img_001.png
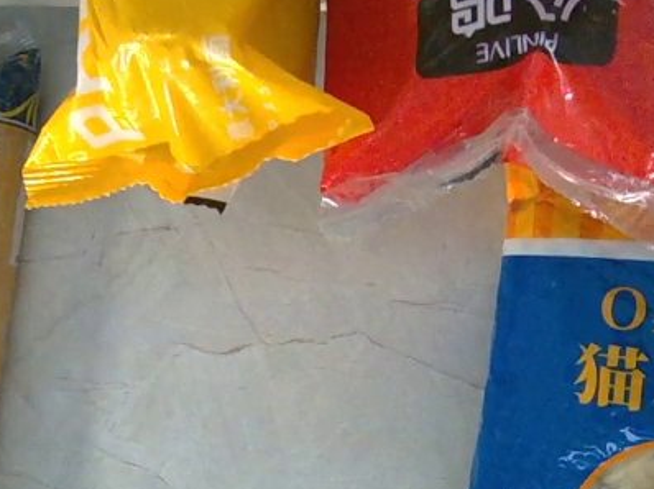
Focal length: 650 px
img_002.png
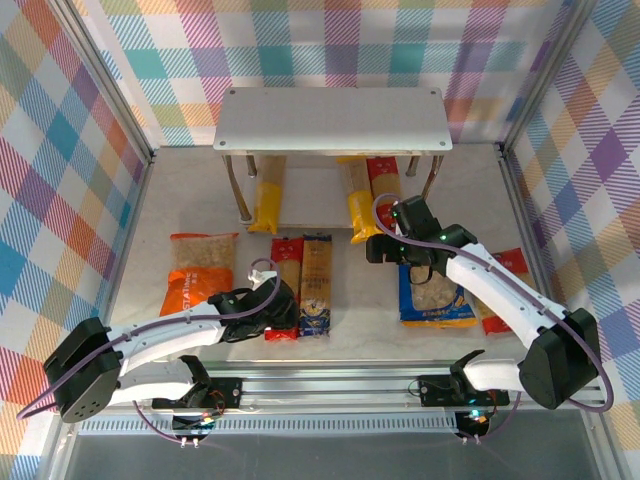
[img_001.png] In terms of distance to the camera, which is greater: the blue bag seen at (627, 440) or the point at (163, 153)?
The blue bag seen at (627, 440).

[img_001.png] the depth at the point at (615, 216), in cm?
15.0 cm.

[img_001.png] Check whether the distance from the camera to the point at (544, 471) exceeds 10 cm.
Yes.

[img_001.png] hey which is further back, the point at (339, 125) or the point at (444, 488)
The point at (444, 488).

